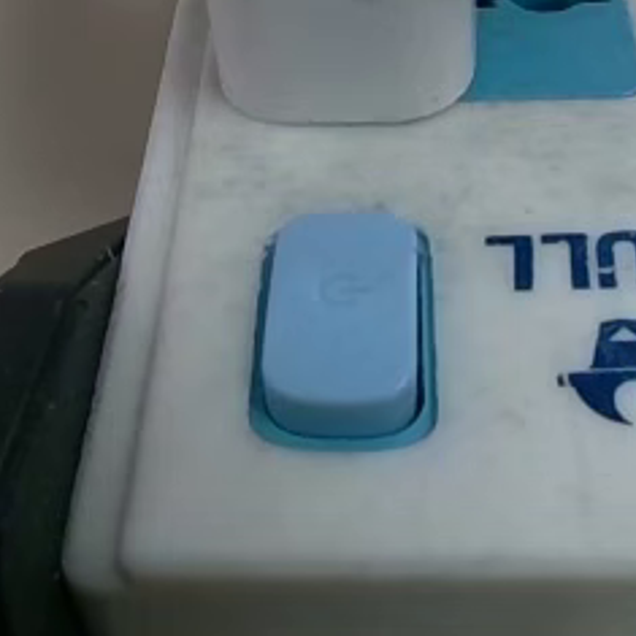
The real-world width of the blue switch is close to 12 millimetres.
